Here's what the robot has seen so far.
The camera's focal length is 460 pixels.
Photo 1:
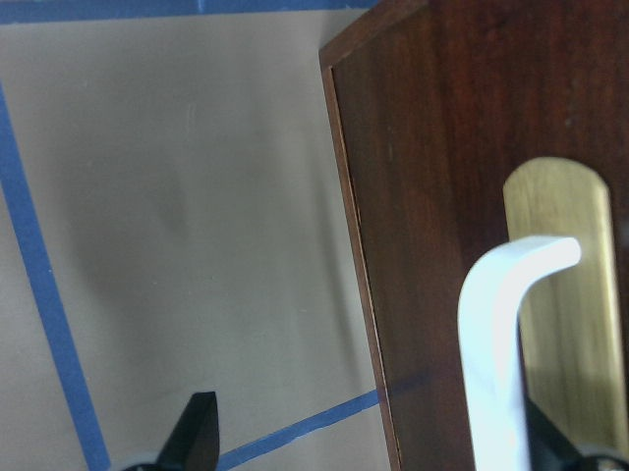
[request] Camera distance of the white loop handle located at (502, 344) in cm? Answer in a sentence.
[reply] From where the picture was taken, the white loop handle located at (502, 344) is about 12.2 cm away.
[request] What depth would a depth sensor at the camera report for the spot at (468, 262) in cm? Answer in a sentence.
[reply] The estimated depth of the spot at (468, 262) from the camera is 17.7 cm.
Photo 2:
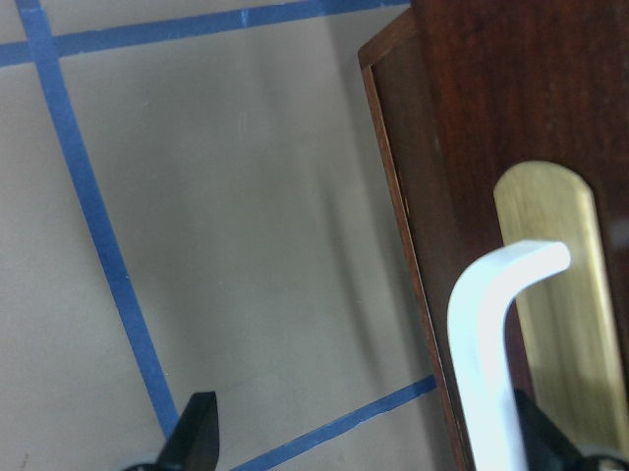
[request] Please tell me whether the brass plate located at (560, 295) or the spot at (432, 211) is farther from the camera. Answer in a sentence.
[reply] Of the brass plate located at (560, 295) and the spot at (432, 211), the one farther from the camera is the spot at (432, 211).
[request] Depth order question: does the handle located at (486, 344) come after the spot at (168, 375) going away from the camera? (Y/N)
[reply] N.
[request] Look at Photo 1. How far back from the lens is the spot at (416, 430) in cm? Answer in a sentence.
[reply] From the lens, the spot at (416, 430) is about 25.0 cm away.
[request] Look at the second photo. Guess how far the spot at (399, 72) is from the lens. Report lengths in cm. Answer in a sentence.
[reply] Seen from the camera, the spot at (399, 72) lies at a depth of 23.1 cm.
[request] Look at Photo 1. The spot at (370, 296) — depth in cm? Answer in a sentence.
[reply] The estimated depth of the spot at (370, 296) from the camera is 26.6 cm.
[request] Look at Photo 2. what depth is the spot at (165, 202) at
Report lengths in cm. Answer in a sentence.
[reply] The camera is separated from the spot at (165, 202) by 23.7 cm.
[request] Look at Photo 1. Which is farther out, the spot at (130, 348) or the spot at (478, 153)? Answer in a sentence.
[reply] Of the spot at (130, 348) and the spot at (478, 153), the more distant from the viewpoint is the spot at (130, 348).
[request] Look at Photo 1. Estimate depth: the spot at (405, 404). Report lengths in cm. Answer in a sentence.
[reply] In camera coordinates, the spot at (405, 404) has a depth of 25.4 cm.
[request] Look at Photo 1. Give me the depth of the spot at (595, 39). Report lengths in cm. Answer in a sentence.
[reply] From where the picture was taken, the spot at (595, 39) is about 11.5 cm away.
